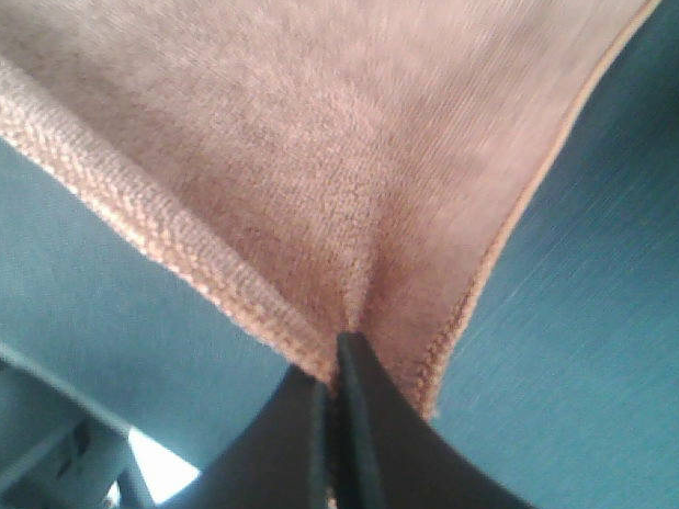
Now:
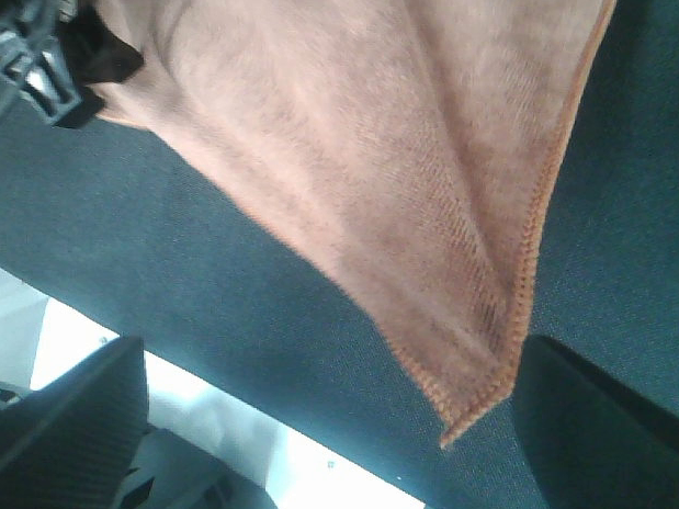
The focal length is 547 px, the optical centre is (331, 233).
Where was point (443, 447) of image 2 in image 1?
hidden
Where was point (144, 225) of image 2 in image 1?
out of view
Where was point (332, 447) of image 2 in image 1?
[185, 455]
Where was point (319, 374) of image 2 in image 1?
[175, 384]
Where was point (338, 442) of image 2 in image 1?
[192, 452]
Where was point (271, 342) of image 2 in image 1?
[121, 341]
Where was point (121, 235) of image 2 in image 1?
out of view
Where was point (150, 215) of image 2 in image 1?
out of view
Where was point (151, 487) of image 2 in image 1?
out of view
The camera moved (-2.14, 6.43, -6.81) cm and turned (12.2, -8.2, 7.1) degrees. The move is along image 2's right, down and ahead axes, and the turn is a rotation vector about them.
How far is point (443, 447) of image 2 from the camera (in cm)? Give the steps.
In image 1: hidden, so can't triangulate
Estimated depth ≈ 34.1 cm
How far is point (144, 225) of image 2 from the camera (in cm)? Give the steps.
In image 1: out of view, so can't triangulate
Estimated depth ≈ 38.9 cm
